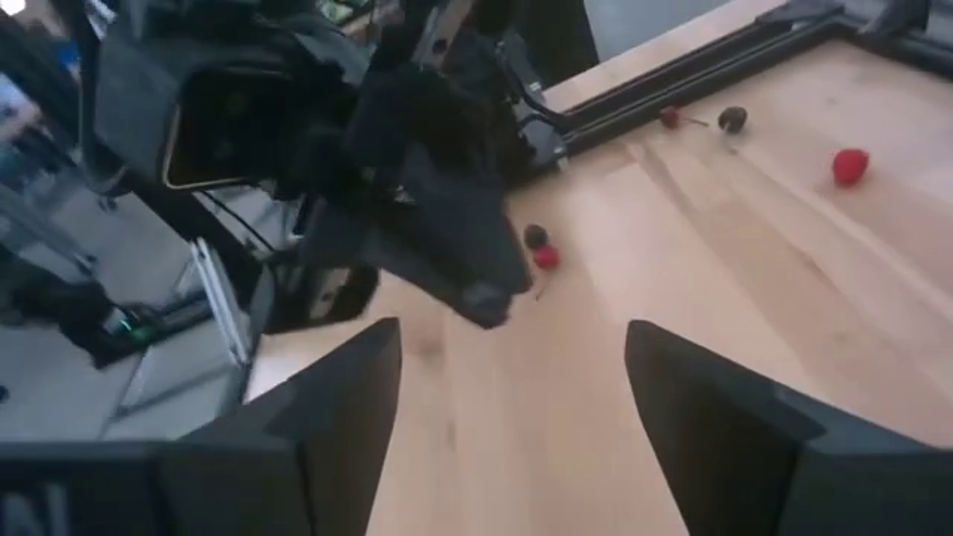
[request] Is the fingertip distance to the red fruit located at 852,161 shorter than 0.7 meters? Answer in JSON.
[reply] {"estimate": true}
